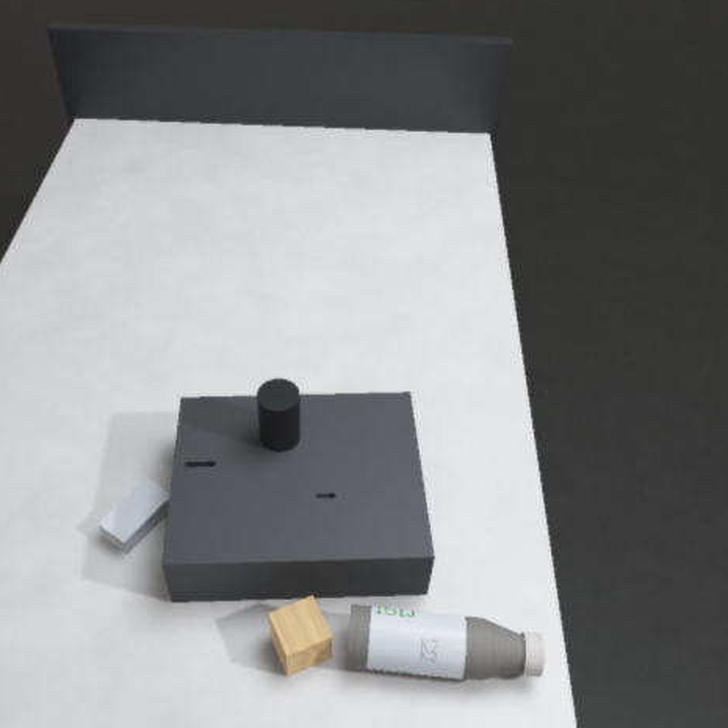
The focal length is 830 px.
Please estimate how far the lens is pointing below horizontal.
Roughly 47 deg.
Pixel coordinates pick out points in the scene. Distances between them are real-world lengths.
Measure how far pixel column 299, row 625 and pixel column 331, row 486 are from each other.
Roughly 0.110 meters.
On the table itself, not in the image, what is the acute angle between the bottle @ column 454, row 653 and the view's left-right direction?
Roughly 4 deg.
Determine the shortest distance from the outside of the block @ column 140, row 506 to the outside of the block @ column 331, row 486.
Roughly 0.005 meters.
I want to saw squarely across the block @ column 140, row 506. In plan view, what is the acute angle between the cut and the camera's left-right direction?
Roughly 31 deg.
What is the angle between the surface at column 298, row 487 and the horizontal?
Roughly 0 deg.
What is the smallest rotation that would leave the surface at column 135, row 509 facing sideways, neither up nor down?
Roughly 90 deg.
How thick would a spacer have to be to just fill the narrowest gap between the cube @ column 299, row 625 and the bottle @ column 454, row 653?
Roughly 0.011 meters.
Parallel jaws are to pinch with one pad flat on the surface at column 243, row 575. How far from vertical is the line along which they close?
Roughly 90 deg.
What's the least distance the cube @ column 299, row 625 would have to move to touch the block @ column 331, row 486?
Roughly 0.016 meters.
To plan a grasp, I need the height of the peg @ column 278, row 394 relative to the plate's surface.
Roughly 0.052 meters.
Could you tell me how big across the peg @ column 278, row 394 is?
Roughly 0.034 meters.
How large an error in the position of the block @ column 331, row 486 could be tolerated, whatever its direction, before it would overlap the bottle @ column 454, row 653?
Roughly 0.019 meters.
